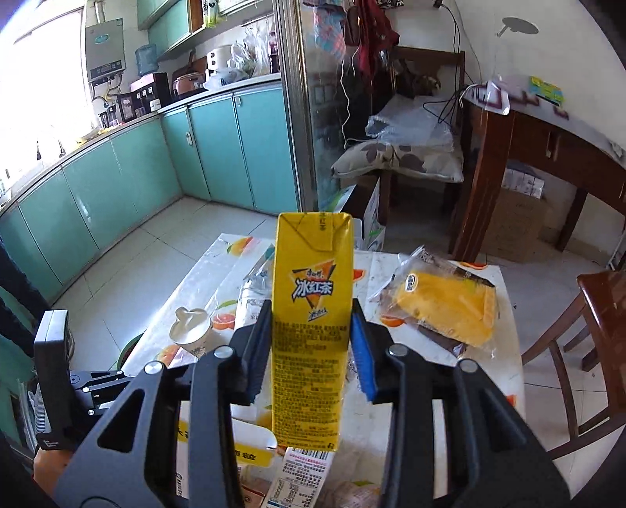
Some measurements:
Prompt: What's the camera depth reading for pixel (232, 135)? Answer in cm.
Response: Around 111.7 centimeters.

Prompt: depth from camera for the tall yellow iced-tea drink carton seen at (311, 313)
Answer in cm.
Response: Roughly 10.6 centimeters from the viewpoint.

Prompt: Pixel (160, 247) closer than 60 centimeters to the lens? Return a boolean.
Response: False

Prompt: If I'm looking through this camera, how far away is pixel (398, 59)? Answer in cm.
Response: About 88.3 centimeters from the camera.

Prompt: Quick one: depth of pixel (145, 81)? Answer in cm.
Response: Close to 123.7 centimeters.

